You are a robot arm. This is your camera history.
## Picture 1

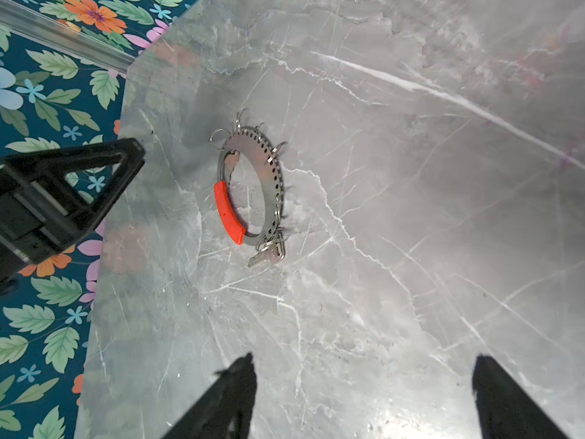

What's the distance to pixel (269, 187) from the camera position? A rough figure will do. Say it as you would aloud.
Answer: Thirty centimetres
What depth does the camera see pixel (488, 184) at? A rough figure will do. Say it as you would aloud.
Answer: Fifteen centimetres
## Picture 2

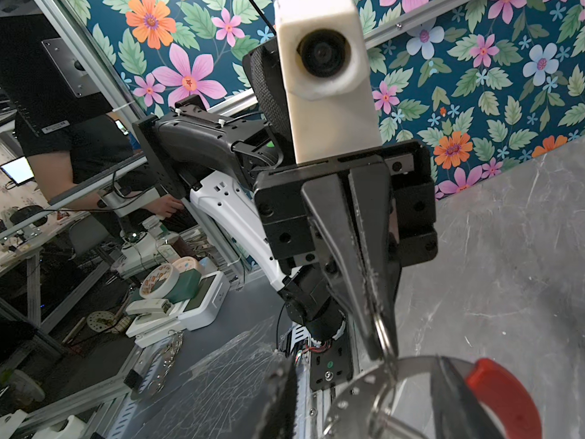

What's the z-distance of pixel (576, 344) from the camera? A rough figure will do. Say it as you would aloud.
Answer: Thirty-two centimetres
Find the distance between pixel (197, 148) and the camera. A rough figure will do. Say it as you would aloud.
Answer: Thirty-seven centimetres
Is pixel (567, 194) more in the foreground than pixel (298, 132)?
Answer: No
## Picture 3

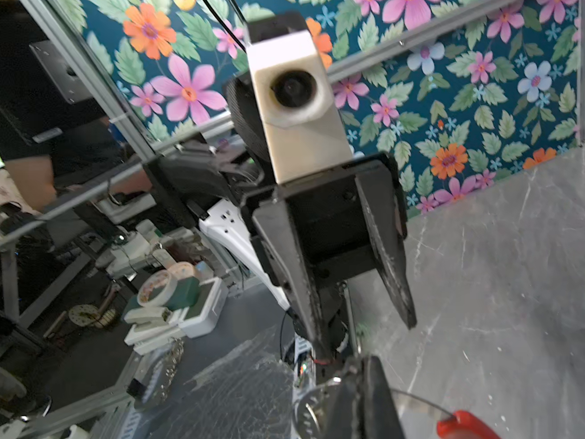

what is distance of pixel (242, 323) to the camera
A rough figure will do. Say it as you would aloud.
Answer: Seventy-seven centimetres
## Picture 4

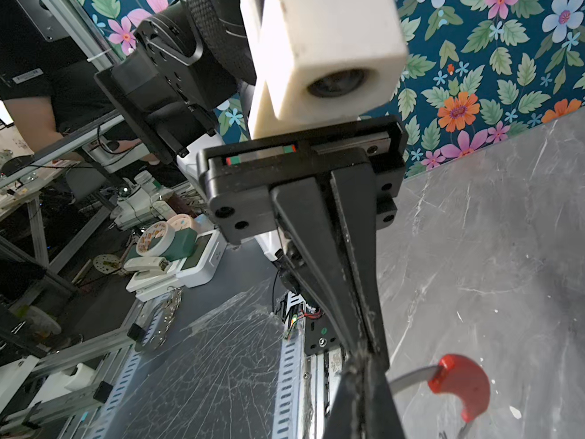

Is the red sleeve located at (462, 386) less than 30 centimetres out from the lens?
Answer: Yes
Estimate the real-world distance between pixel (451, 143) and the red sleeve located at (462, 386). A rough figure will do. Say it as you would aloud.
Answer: Seventy centimetres
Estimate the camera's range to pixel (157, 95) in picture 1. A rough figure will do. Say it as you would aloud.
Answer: Fifty-six centimetres
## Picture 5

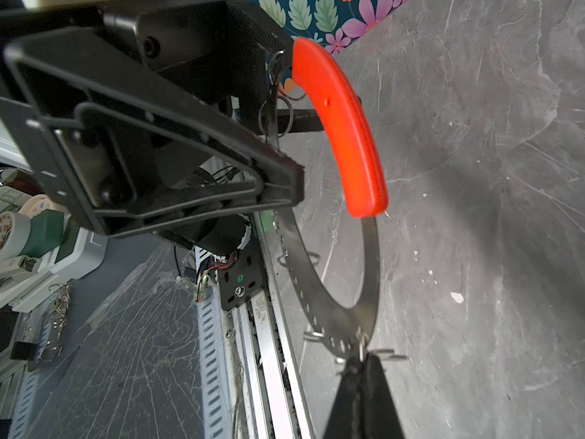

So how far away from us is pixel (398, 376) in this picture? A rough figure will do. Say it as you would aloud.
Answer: Twenty-eight centimetres
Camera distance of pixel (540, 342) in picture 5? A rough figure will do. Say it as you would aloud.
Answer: Twenty-two centimetres
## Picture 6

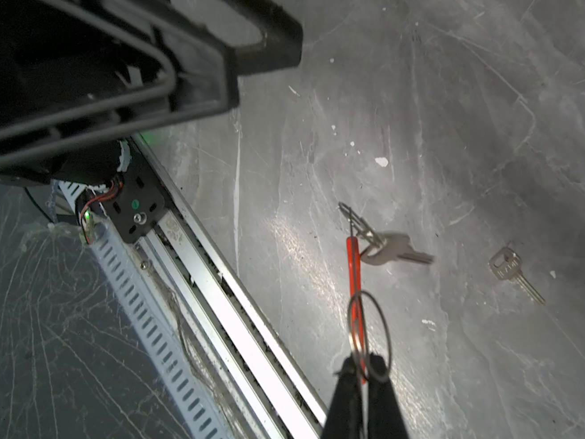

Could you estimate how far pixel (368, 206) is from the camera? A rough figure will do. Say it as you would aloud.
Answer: Twenty-eight centimetres
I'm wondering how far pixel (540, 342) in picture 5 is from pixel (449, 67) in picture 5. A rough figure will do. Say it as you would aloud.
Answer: Thirty-six centimetres
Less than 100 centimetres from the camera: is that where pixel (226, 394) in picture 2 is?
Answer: Yes
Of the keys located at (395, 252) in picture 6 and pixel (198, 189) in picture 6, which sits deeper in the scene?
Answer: Pixel (198, 189) in picture 6
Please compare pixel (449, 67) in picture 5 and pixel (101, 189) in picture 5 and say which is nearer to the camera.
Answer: Pixel (101, 189) in picture 5
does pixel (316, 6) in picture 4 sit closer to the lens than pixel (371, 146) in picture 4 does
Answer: Yes
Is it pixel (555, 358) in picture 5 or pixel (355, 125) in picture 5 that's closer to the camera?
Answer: Pixel (355, 125) in picture 5
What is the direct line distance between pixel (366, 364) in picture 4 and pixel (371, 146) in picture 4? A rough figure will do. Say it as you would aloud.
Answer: Ten centimetres
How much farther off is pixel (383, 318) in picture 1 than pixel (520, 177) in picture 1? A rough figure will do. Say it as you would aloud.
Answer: Six centimetres
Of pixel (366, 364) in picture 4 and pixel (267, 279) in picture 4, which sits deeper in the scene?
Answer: Pixel (267, 279) in picture 4
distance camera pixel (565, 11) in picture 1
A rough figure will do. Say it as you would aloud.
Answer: Twelve centimetres
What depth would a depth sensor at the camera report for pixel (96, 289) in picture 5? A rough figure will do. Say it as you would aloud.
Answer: Sixty-five centimetres
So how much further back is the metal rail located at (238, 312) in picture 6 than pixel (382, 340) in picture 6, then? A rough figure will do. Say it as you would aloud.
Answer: Seven centimetres
